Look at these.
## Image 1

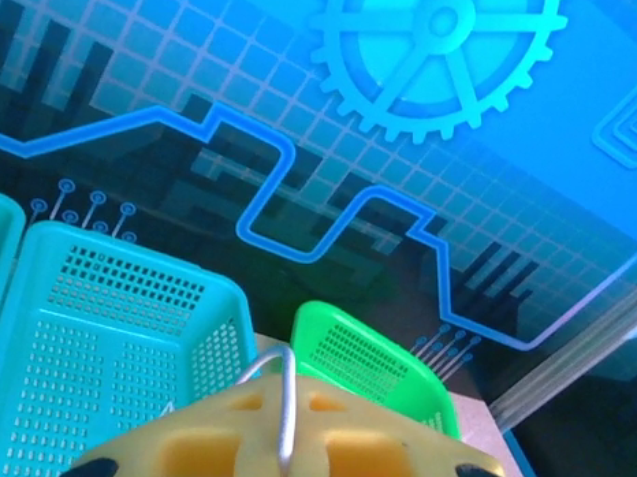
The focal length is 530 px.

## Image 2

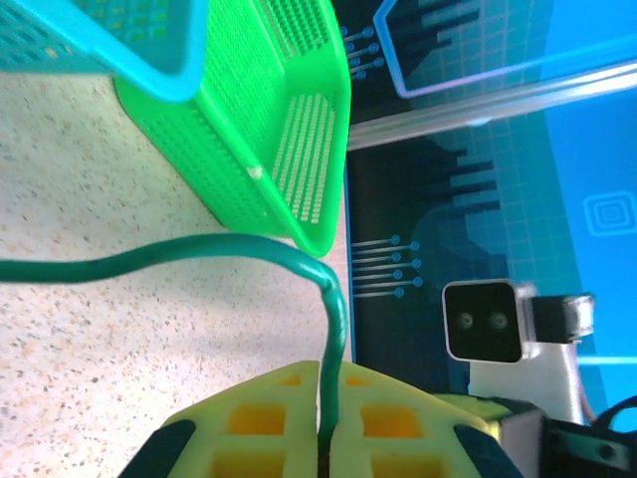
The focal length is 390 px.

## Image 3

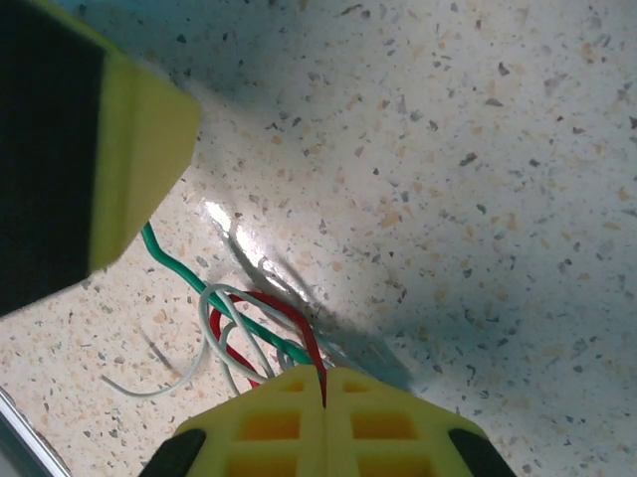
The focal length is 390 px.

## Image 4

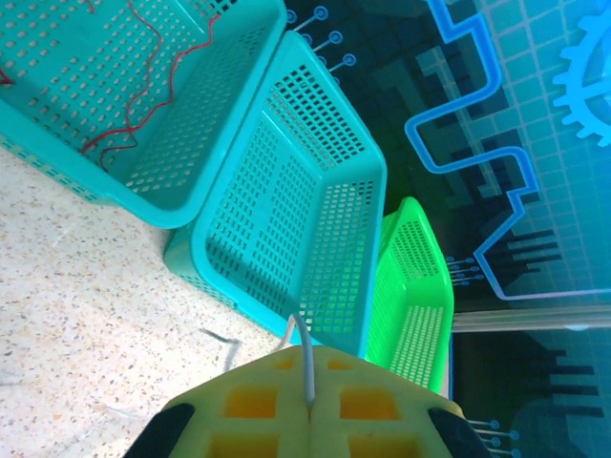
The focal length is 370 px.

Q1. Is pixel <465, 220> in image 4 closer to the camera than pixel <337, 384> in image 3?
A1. nope

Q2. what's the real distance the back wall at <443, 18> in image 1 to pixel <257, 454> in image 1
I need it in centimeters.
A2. 57.5 cm

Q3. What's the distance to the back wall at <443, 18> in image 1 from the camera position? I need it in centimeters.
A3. 56.0 cm

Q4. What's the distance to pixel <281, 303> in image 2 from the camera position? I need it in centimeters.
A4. 49.3 cm

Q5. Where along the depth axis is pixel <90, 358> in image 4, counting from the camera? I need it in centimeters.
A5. 29.9 cm

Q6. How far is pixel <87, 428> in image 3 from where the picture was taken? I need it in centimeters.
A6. 14.7 cm

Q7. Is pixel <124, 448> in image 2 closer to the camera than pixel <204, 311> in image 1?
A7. yep

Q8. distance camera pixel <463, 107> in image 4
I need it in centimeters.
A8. 54.7 cm

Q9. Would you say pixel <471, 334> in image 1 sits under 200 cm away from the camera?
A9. yep

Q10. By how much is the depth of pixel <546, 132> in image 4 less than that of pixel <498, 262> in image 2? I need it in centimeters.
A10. 17.4 cm

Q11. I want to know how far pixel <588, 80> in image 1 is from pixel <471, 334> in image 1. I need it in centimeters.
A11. 44.3 cm

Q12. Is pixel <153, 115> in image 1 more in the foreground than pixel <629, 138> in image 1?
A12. yep

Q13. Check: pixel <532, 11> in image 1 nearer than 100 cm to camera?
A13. yep

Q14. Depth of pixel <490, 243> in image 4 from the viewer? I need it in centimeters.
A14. 77.5 cm

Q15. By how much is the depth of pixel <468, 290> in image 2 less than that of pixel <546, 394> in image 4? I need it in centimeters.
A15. 62.7 cm

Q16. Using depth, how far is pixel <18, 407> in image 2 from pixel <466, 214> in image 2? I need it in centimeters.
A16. 73.7 cm

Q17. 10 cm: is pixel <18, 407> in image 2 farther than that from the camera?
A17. yep

